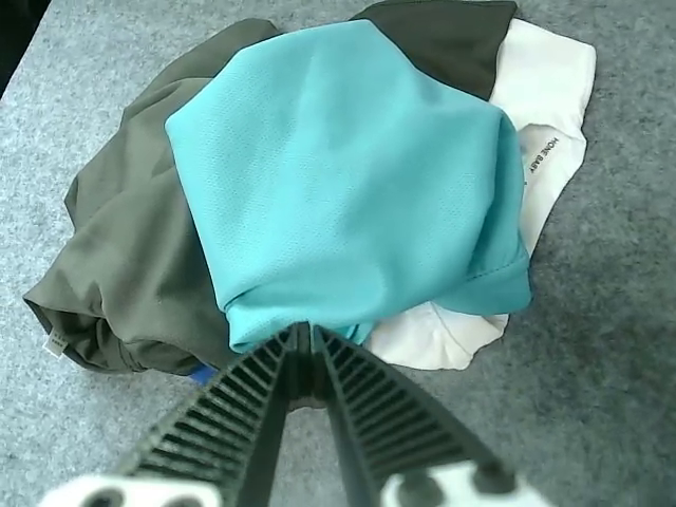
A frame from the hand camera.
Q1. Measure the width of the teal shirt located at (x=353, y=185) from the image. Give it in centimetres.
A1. Roughly 15.6 centimetres.

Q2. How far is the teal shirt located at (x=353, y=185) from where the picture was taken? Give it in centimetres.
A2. Roughly 19.8 centimetres.

